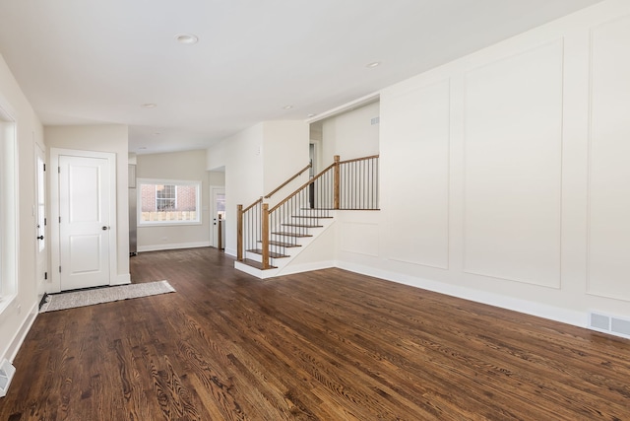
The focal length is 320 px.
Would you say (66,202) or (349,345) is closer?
(349,345)

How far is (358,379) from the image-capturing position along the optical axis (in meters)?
2.17

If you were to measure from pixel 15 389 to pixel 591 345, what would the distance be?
4.35 metres

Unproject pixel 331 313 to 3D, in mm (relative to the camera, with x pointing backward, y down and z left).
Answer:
(-3539, 1148, -182)

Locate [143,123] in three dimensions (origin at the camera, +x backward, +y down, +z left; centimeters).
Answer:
(-537, -147, 292)

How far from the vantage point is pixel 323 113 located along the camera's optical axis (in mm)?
6055

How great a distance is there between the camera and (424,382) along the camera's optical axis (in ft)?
6.98

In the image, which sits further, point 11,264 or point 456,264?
point 456,264

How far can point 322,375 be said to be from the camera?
2.23 m

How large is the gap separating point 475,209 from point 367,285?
6.05 ft

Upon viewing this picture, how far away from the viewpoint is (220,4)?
7.83 ft

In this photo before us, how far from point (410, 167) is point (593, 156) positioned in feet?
6.81

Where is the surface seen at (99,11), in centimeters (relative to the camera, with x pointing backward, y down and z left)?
(-229, -144, 156)

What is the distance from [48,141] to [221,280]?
3.22 metres

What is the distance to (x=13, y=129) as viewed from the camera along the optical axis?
9.30 feet

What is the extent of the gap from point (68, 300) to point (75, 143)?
2.28 m

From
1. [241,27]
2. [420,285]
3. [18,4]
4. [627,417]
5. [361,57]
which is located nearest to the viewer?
[627,417]

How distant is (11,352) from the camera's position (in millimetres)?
2539

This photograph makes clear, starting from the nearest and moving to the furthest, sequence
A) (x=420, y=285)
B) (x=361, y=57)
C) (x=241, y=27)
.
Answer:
1. (x=241, y=27)
2. (x=361, y=57)
3. (x=420, y=285)

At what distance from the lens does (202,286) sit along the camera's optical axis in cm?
480

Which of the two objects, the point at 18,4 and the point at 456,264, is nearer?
the point at 18,4

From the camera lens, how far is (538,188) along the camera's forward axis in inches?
131

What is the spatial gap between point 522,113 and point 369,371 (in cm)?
312
